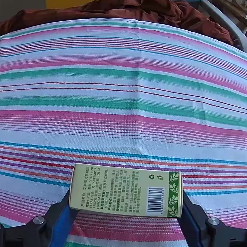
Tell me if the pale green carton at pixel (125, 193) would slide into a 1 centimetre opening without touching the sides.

no

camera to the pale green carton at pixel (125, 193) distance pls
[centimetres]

approx. 9.3 centimetres

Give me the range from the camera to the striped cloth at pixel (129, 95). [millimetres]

approx. 158 millimetres

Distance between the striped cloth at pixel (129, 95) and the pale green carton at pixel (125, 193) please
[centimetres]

approx. 10.4 centimetres

